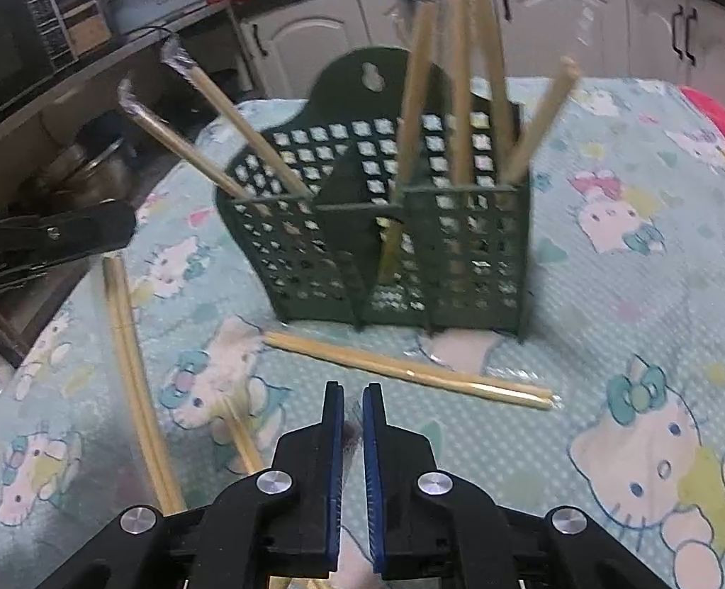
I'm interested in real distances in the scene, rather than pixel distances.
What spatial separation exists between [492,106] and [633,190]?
19.2 cm

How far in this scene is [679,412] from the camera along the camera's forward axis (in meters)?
0.19

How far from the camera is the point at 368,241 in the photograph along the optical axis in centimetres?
24.7

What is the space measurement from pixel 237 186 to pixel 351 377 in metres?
0.13

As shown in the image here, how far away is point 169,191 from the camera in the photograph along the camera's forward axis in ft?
1.80

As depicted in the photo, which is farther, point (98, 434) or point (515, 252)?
point (98, 434)

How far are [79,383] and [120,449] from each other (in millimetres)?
103

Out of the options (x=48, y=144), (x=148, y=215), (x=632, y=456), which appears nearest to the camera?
(x=632, y=456)

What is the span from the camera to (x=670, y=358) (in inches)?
8.30

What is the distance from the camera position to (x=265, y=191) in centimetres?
28.6

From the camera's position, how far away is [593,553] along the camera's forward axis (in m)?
0.06

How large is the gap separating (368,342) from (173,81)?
1602mm

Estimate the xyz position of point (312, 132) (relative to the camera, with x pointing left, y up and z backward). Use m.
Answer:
(0.033, 0.108, -0.275)

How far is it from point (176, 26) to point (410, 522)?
133.8 centimetres

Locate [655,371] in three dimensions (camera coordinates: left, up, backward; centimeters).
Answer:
(-17.0, -4.5, -20.9)

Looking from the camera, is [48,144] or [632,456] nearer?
[632,456]

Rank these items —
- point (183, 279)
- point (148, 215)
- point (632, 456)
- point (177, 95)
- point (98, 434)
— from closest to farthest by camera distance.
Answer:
point (632, 456), point (98, 434), point (183, 279), point (148, 215), point (177, 95)

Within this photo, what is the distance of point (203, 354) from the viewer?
0.31 metres

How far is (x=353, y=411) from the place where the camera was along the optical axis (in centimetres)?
24.7

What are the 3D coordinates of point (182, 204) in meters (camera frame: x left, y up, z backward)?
(0.225, 0.113, -0.506)

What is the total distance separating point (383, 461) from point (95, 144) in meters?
1.17

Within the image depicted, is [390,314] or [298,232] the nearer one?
[298,232]

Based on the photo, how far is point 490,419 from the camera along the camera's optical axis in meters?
0.22
